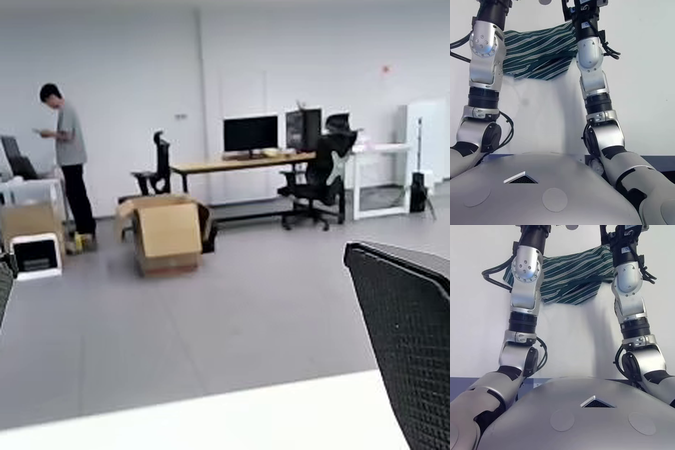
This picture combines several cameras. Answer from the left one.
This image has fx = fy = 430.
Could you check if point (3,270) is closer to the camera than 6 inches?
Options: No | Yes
Yes
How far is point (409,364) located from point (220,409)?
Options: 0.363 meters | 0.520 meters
0.363 meters
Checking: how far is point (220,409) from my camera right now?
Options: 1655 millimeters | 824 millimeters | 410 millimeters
410 millimeters
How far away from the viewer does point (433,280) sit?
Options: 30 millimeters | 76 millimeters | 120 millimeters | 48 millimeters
76 millimeters
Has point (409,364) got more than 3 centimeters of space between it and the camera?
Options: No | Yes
Yes
